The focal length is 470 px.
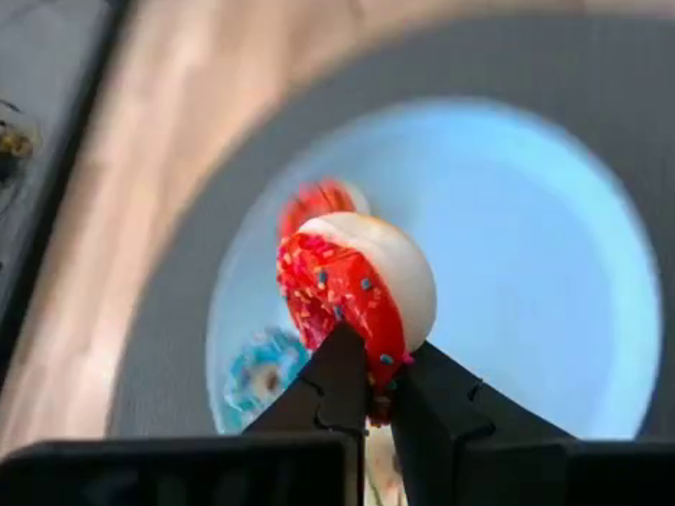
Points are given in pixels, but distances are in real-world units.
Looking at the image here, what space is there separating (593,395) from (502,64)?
0.498 ft

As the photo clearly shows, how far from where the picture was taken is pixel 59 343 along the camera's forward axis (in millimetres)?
323

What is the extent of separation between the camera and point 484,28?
0.234 meters

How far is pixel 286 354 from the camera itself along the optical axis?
203 mm

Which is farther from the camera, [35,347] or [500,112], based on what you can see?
[35,347]

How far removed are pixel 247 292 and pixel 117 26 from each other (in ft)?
1.260

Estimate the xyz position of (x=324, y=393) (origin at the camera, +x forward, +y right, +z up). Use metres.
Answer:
(0.069, -0.002, -0.021)

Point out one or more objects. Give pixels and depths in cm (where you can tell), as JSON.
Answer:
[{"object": "small red-iced toy ring donut", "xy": [356, 298]}, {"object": "round light-blue plate", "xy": [551, 271], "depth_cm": 17.5}]

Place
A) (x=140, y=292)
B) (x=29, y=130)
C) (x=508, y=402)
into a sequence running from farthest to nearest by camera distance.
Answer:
(x=29, y=130) → (x=140, y=292) → (x=508, y=402)

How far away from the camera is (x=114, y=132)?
39.5 centimetres

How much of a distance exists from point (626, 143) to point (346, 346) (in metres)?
0.152

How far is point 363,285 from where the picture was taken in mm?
89

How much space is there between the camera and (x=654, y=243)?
16.1 centimetres

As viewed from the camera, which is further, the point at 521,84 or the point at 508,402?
the point at 521,84

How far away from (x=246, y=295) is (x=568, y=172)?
0.500ft

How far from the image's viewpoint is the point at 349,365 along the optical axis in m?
0.080

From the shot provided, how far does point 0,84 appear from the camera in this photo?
3.303m

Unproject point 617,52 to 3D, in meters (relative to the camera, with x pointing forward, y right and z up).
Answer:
(0.194, 0.117, 0.083)
